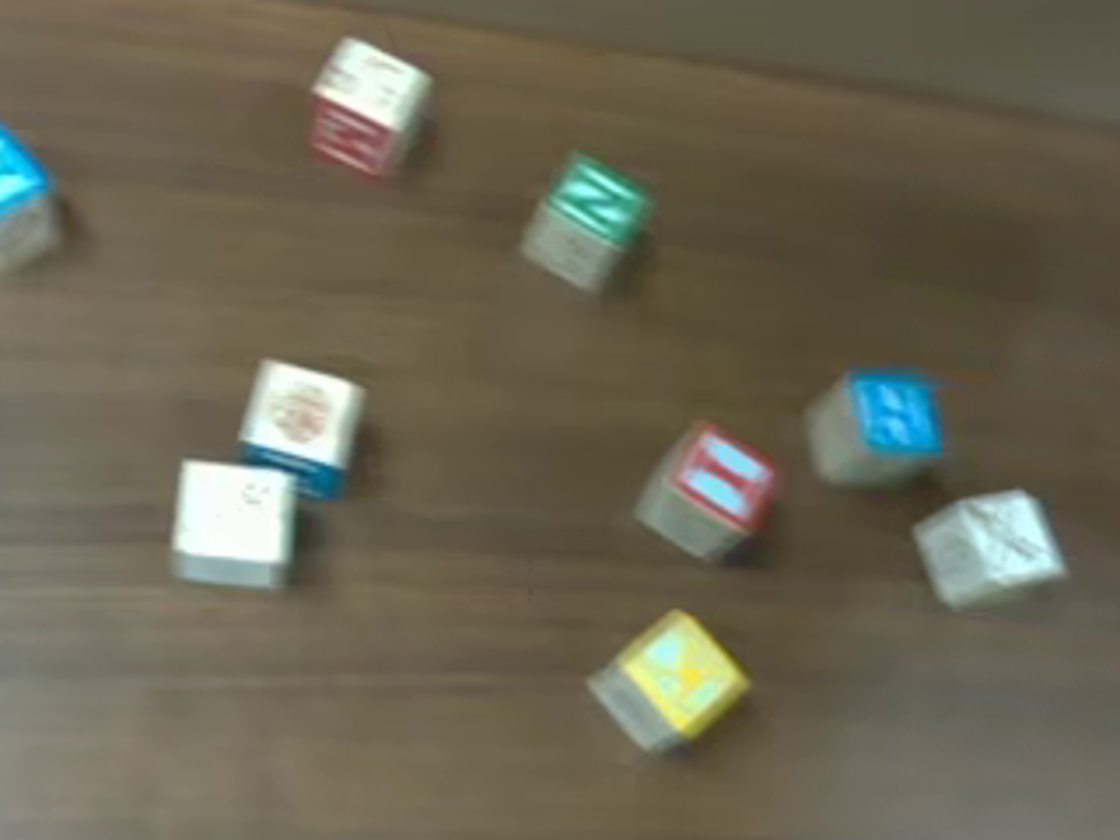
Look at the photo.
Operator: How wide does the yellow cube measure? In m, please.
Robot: About 0.040 metres.
